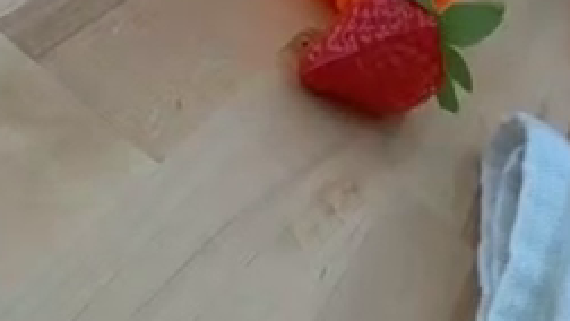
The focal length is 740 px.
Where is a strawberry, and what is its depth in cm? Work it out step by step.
Pixel: (381, 64)
Opposite edges: (336, 21), (469, 72)
Size in pixels = sqrt((469 - 336)^2 + (72 - 21)^2) = 142 px
True size ≈ 3.6 cm
Distance from the camera = focal length * true size / size in pixels = 740 * 3.6 / 142 = 18.8 cm
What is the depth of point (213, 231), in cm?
14.8
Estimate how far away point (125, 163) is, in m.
0.145
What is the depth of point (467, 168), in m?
0.201
